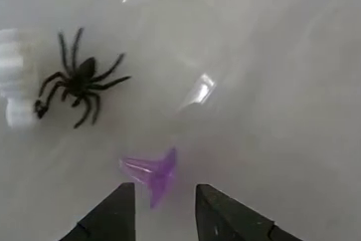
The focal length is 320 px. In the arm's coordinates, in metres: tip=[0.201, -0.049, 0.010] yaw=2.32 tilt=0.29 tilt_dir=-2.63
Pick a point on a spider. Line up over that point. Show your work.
Spider: pixel (77, 83)
Spot straight below the gripper: (160, 186)
Error right in the image ≈ -0.032 m
Error up in the image ≈ 0.039 m
Image right, in the arm's axes = (cos(yaw), sin(yaw)) = (cos(2.32), sin(2.32)) = (-0.681, 0.732)
Image up, in the arm's axes = (-sin(yaw), cos(yaw)) = (-0.732, -0.681)
Move = error right × image right + error up × image up = -0.032 × (-0.681, 0.732) + 0.039 × (-0.732, -0.681) = (-0.007, -0.050) m
Target = tip + move = (0.201, -0.049) + (-0.007, -0.050) = (0.194, -0.099) m
Length of the move = √((-0.007)² + (-0.050)²) = 0.050 m
Already lined up (within 0.02 m)? 0.050 ≥ 0.02, so no
